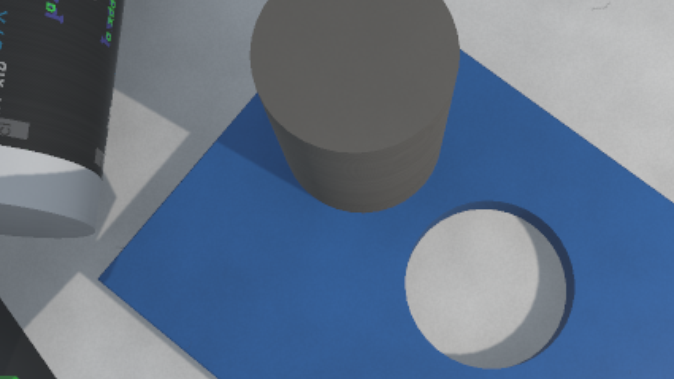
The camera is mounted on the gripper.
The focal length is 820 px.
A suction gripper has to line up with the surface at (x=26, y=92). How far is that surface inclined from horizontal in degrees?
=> 31
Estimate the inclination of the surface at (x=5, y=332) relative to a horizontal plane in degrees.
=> 90
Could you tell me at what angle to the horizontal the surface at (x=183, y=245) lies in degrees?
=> 0
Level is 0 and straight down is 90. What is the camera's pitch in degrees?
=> 76
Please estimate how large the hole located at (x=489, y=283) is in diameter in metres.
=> 0.05
